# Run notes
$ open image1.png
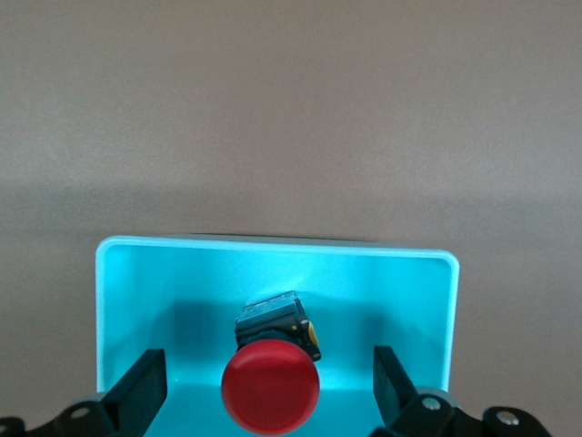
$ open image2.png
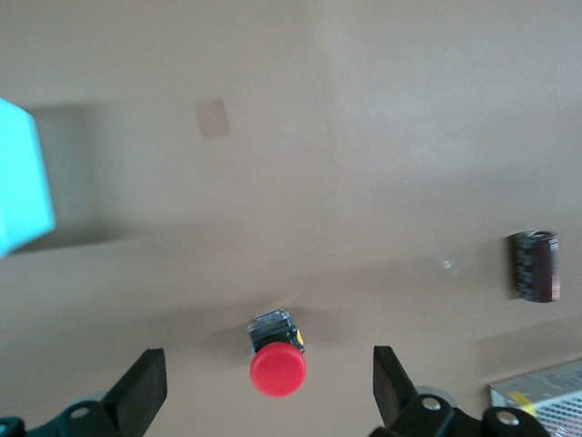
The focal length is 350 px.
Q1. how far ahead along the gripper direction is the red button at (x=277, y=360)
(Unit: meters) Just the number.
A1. 0.08

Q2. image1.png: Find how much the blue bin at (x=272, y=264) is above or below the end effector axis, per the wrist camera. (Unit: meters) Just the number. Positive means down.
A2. -0.03

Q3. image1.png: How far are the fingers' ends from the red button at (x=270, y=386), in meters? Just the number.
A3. 0.03

